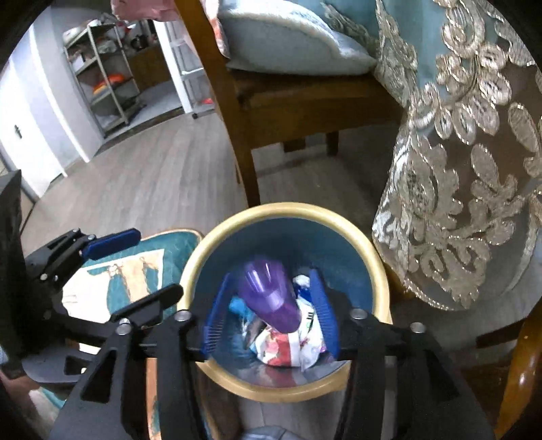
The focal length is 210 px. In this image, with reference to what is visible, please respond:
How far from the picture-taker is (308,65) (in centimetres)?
19.9

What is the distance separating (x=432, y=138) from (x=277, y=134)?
8.93 inches

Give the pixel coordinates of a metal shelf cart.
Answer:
(105, 85)

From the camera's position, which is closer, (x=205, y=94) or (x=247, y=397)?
(x=247, y=397)

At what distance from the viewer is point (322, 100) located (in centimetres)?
23.7

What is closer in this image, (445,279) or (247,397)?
(445,279)

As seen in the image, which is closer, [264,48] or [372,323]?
[372,323]

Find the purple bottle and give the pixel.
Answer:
(269, 300)

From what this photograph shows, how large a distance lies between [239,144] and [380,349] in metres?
0.28

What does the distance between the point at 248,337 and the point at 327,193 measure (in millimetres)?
501

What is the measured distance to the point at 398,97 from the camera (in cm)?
17.8

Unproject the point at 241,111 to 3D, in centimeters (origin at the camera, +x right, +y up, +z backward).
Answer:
(-3.9, 14.3, -23.8)

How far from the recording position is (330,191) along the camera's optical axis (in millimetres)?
669

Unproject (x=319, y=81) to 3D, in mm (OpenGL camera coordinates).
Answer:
(64, 189, -227)

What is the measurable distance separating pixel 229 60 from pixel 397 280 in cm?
31.5

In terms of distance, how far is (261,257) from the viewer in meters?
0.36

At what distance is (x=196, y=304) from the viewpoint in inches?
3.52

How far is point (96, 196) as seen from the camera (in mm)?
908

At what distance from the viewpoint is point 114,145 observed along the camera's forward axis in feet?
4.33
